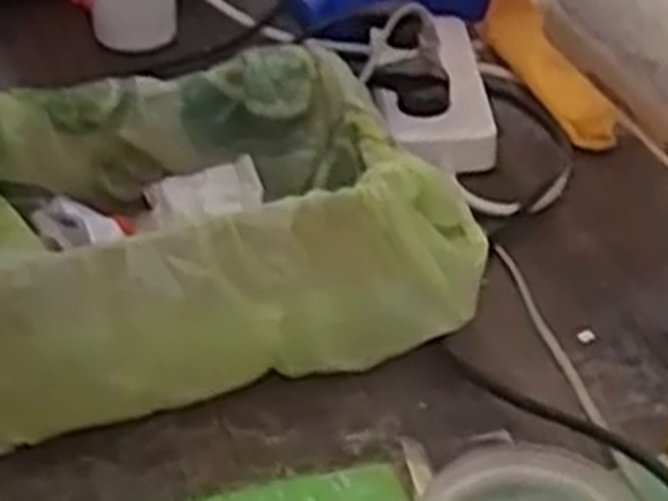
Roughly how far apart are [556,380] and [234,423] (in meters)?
0.17

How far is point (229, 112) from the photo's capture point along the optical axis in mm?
726

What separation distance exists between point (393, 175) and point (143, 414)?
0.17 metres

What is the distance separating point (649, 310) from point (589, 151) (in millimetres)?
171

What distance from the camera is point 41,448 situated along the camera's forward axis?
62.9 cm

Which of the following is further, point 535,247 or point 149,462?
point 535,247

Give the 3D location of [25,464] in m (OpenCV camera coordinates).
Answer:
(-0.155, 0.107, 0.629)

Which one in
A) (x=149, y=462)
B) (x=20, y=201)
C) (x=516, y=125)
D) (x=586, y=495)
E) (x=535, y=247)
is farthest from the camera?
(x=516, y=125)

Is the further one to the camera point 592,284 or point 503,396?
point 592,284

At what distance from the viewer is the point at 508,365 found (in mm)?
688

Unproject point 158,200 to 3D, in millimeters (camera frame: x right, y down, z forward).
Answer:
(-104, -30, 744)

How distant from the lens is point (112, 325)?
0.61m

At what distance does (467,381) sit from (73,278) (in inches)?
8.28

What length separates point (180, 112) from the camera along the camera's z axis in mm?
716

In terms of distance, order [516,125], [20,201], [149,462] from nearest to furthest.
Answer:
1. [149,462]
2. [20,201]
3. [516,125]

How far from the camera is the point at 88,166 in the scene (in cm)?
73.4

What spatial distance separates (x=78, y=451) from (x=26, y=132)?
0.18 metres

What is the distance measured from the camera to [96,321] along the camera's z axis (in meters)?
0.61

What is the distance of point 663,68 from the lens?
0.20 meters

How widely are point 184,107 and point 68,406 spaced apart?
196 mm

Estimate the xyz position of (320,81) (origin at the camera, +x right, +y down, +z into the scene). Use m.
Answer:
(-0.008, -0.099, 0.738)

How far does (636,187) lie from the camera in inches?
32.06
